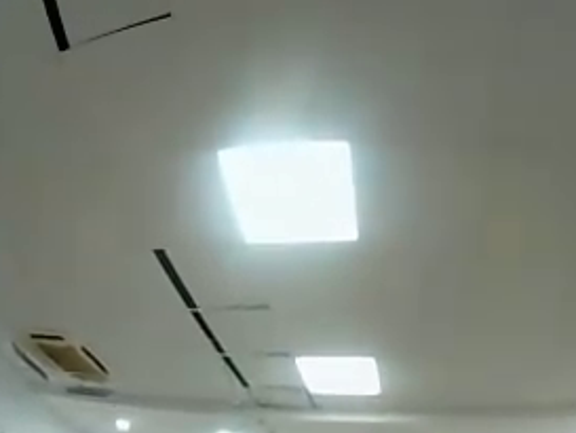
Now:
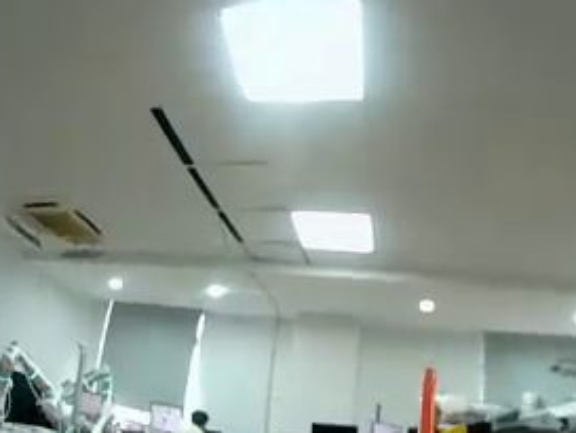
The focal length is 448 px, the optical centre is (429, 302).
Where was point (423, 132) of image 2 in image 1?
[418, 269]
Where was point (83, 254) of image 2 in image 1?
[90, 392]
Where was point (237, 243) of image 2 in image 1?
[243, 389]
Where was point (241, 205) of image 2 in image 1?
[246, 351]
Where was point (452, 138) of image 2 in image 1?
[447, 273]
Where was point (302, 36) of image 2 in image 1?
[295, 180]
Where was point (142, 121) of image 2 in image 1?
[145, 261]
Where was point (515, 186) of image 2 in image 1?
[514, 314]
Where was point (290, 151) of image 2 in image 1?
[290, 295]
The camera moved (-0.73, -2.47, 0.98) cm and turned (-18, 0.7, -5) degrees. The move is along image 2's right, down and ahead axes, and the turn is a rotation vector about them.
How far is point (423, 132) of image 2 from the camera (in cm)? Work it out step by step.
In image 1: (418, 269)
Lens distortion: too large to triangulate
Depth ≈ 226.0 cm
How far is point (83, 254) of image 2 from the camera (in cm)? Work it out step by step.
In image 1: (90, 392)
Lens distortion: too large to triangulate
Depth ≈ 360.5 cm
